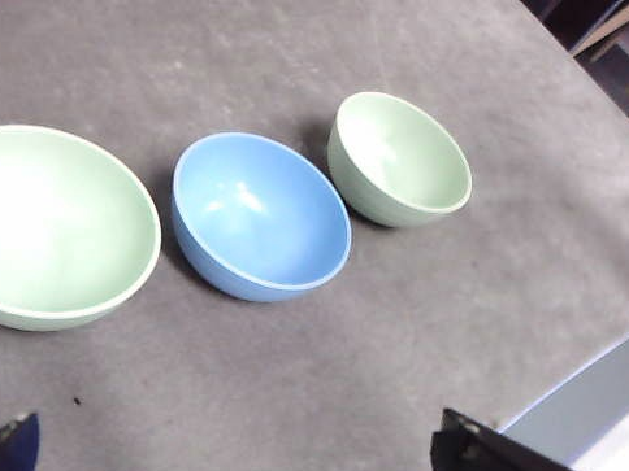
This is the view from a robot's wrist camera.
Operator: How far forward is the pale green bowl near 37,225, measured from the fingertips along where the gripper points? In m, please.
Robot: ~0.271 meters.
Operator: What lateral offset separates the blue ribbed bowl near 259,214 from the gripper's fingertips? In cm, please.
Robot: Right by 1.6 centimeters.
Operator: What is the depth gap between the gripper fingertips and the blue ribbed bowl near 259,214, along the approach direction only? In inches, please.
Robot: ~14.0 inches.
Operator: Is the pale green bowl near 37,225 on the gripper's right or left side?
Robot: Left.
